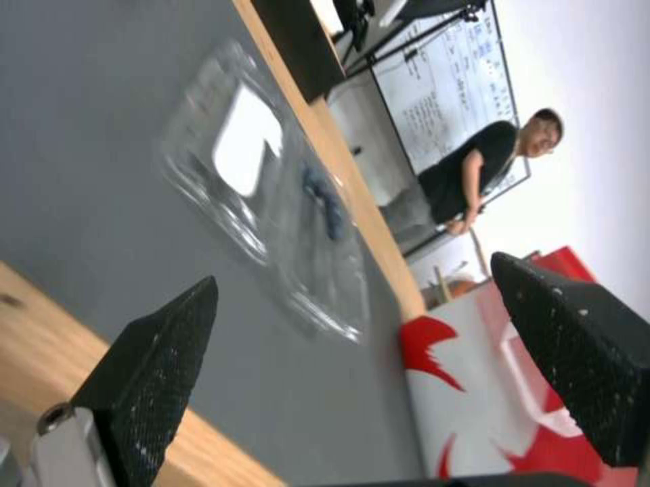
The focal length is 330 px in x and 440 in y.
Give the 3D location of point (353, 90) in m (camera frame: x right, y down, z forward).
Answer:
(0.258, -1.033, 2.885)

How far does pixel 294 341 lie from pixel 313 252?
0.387ft

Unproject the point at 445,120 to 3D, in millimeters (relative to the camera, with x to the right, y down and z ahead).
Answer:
(1010, -803, 2748)

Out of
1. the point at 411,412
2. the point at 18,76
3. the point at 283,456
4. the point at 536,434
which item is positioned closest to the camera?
the point at 18,76

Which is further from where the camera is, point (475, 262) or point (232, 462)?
point (475, 262)

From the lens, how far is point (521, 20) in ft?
7.944

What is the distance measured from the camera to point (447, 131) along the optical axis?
9.179ft

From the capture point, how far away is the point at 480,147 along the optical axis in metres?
2.093

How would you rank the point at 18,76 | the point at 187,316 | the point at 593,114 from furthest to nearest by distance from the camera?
the point at 593,114, the point at 18,76, the point at 187,316

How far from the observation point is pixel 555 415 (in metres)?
0.364

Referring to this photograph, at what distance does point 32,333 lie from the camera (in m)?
0.121

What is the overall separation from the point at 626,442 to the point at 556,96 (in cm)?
326.9

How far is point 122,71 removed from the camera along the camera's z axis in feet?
0.676

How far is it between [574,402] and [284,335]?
211mm

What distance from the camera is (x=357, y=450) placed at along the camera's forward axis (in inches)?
12.22

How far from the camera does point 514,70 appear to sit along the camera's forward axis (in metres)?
2.565

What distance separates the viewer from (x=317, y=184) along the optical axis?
461 mm

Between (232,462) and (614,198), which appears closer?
(232,462)

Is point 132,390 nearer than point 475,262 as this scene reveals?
Yes

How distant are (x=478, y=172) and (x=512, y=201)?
3.966 ft

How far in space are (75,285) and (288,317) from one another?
0.165 meters

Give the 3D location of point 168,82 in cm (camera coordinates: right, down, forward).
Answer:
(-11.6, -9.3, 24.5)

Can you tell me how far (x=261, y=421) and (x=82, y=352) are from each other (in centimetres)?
10.9
